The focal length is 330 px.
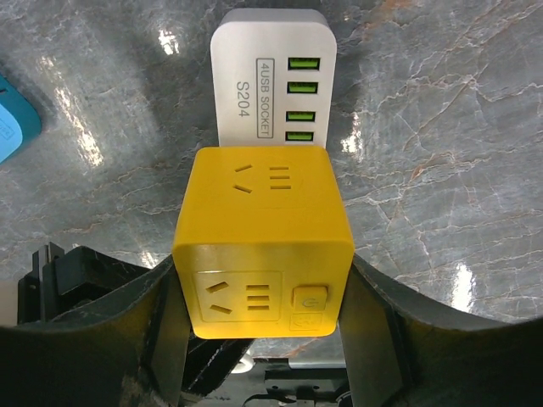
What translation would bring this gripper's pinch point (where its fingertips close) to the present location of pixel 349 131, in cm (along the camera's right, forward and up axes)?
(4.6, 3.3, 6.1)

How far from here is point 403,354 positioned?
70 mm

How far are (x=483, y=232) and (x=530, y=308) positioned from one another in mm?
89

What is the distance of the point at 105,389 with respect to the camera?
6.6 cm

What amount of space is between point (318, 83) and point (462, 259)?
16.8 cm

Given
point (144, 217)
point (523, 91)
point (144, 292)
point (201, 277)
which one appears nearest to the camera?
point (144, 292)

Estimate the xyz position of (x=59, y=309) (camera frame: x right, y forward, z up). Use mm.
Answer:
(-80, 125, -40)

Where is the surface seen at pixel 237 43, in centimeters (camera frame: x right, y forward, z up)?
(-1.3, 12.7, 6.2)

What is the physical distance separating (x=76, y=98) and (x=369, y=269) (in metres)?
0.181

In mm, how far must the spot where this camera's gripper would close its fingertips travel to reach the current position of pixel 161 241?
121

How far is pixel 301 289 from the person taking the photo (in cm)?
11.8

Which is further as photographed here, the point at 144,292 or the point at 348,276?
the point at 348,276

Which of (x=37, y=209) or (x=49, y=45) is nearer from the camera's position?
(x=49, y=45)

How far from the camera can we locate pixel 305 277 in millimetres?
115

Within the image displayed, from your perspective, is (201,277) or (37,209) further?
(37,209)

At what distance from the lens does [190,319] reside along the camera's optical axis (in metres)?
0.127

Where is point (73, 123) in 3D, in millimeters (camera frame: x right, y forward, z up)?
(-117, 195, 48)

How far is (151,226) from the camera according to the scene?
0.235 meters

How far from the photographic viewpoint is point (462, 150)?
7.15 inches

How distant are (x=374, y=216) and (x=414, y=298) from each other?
5.15 inches

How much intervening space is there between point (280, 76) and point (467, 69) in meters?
0.096

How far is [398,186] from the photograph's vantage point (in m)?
0.199

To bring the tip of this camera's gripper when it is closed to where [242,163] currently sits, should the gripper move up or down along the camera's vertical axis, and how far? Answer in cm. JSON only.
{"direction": "up", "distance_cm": 3.7}

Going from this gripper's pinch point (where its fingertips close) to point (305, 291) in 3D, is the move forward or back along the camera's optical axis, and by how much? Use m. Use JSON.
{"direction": "back", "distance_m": 0.031}

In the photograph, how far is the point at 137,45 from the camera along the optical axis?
0.167m

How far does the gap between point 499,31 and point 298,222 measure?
0.435ft

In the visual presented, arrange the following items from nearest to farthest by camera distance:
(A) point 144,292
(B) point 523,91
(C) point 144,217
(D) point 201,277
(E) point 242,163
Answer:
(A) point 144,292 < (D) point 201,277 < (E) point 242,163 < (B) point 523,91 < (C) point 144,217
